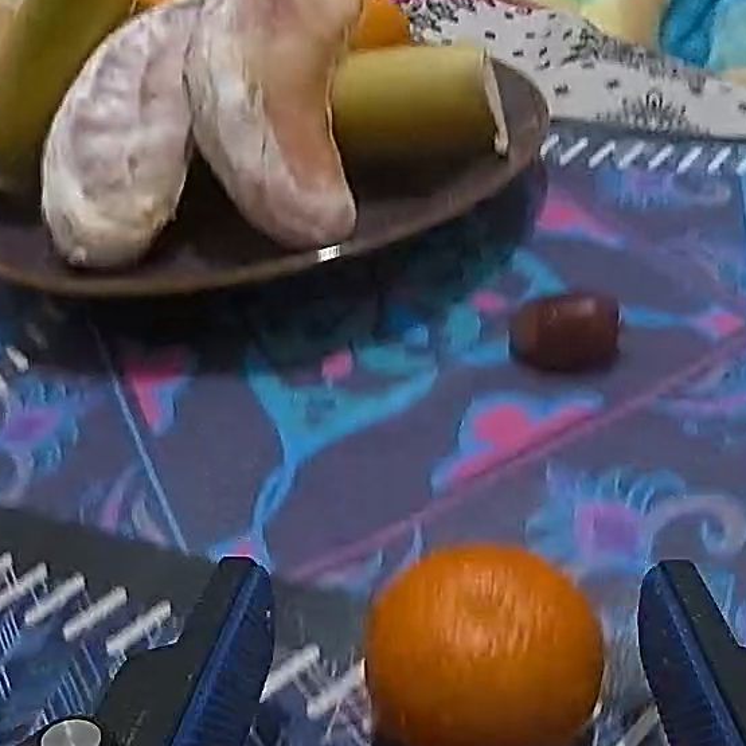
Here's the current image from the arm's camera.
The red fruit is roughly 2.7 centimetres across.
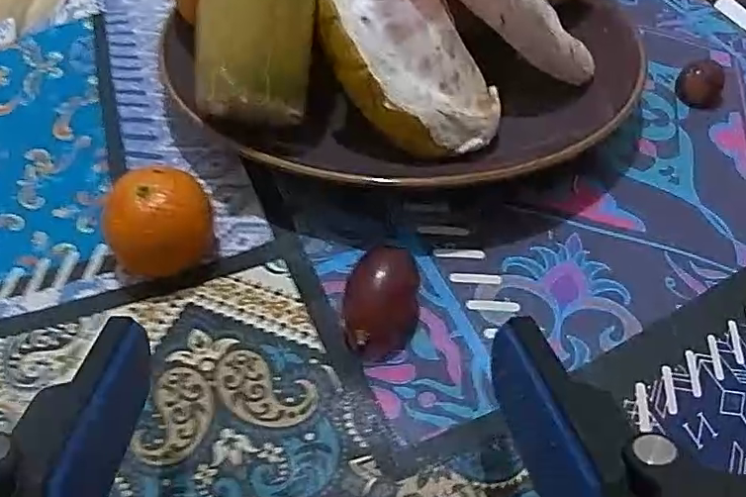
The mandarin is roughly 3.3 centimetres across.
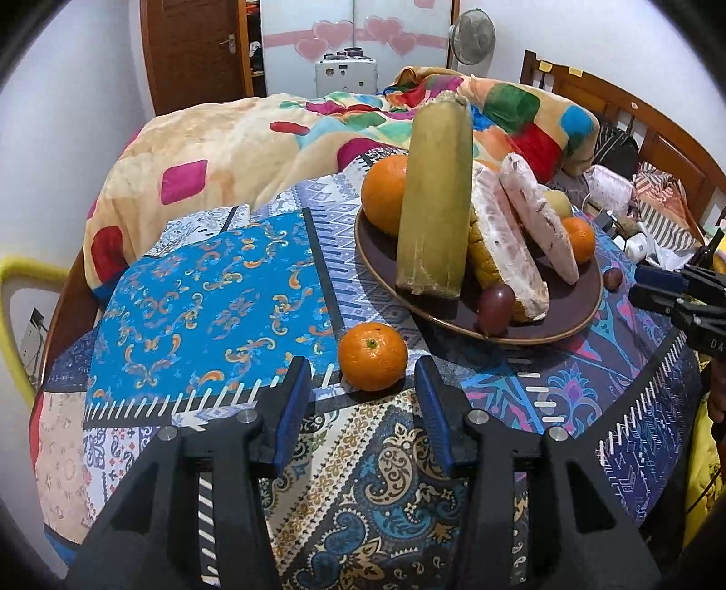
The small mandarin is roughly 3.2 centimetres across.
